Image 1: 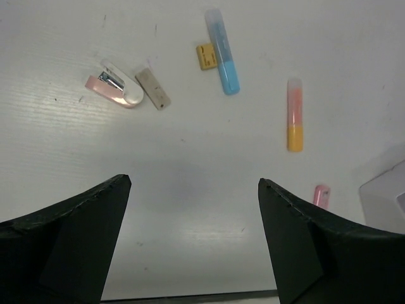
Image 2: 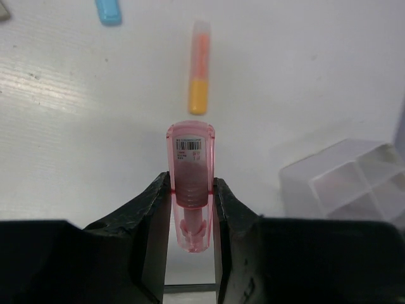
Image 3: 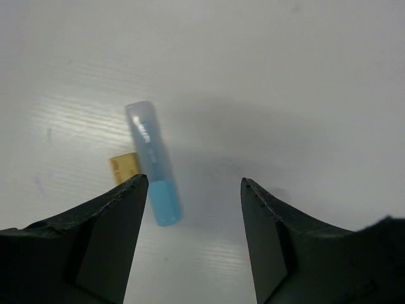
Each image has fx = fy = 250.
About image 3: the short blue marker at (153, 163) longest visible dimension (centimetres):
12
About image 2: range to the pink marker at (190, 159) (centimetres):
14
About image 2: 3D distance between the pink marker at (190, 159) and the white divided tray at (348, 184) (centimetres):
36
